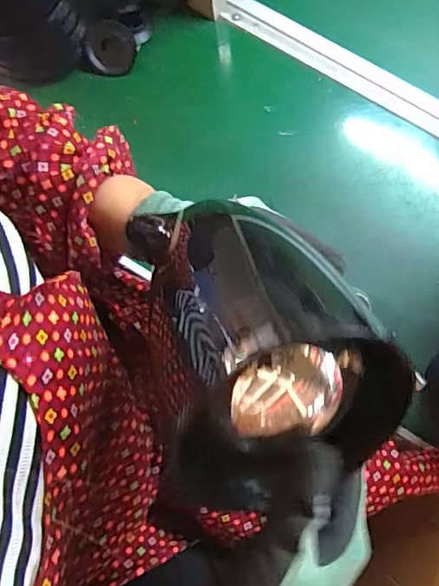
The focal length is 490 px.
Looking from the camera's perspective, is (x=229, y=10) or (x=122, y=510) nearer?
(x=122, y=510)

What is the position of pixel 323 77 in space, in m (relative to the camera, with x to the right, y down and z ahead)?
(0.136, -0.276, 0.591)

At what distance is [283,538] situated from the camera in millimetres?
260

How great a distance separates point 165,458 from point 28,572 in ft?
0.639

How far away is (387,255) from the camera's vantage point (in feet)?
1.870

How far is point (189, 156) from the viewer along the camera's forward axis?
608 millimetres

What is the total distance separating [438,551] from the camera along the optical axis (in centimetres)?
57.4

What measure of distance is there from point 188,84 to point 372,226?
0.291 metres

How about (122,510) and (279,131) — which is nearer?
(122,510)

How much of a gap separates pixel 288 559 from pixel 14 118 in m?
0.352

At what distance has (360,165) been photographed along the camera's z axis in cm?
57.5

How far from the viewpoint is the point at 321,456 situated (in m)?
0.259

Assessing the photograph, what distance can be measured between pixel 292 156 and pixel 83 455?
420 mm

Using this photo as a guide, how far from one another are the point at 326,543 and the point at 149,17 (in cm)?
60.3

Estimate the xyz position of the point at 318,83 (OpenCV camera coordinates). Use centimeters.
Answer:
(12.9, -26.7, 59.1)

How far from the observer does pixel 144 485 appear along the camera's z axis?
0.430 metres

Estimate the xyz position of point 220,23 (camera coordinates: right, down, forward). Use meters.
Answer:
(0.006, -0.347, 0.605)

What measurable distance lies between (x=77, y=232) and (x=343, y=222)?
0.330m

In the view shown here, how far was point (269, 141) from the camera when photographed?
1.947ft

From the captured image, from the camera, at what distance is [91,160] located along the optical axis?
0.376 meters
